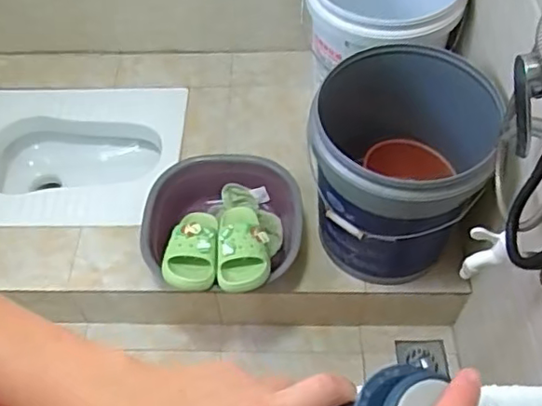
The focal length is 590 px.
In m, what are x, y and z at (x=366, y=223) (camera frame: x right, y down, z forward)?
(0.159, 0.033, 0.990)

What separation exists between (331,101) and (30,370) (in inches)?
33.66

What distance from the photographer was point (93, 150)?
4.973 feet

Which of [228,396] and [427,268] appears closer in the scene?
[228,396]

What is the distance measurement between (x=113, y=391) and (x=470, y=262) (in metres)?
0.611

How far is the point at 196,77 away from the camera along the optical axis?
151.0 centimetres

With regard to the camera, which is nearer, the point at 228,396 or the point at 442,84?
the point at 228,396

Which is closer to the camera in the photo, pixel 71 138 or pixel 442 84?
pixel 442 84

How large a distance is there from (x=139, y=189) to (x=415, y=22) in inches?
26.91

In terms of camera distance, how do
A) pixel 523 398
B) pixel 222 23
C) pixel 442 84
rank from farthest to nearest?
pixel 222 23, pixel 442 84, pixel 523 398

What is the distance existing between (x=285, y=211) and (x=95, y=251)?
42.4cm

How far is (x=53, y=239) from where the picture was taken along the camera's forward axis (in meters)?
1.299

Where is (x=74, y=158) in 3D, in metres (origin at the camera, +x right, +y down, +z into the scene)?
(-0.505, -0.114, 1.521)

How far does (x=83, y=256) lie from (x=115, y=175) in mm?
302

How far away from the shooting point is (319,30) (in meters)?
1.186

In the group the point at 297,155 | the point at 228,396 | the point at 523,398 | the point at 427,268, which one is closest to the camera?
the point at 228,396

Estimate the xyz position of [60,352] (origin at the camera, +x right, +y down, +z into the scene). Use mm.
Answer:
(-103, 73, 292)

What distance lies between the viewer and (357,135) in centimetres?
111.0

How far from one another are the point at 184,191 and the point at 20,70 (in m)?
0.689

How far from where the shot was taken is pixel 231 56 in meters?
1.541

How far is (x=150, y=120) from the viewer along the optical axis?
4.825ft

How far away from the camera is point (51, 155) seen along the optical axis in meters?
1.515

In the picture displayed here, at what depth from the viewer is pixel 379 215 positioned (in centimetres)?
96.5
